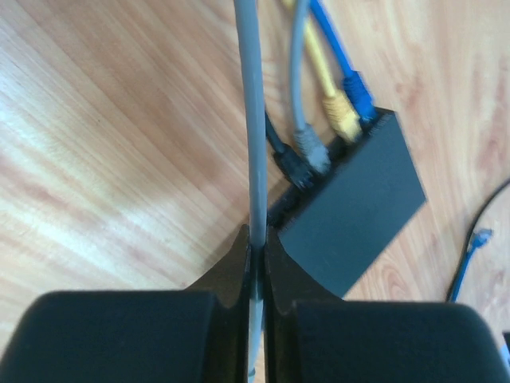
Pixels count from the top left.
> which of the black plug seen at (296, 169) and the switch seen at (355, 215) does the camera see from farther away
the switch
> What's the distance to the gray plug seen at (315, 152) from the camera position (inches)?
7.1 in
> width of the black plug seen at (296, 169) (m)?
0.014 m
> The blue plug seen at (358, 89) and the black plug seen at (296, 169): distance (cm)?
5.9 cm
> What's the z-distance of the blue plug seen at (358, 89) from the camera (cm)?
17.9 cm
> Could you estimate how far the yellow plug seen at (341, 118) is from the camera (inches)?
7.1 in
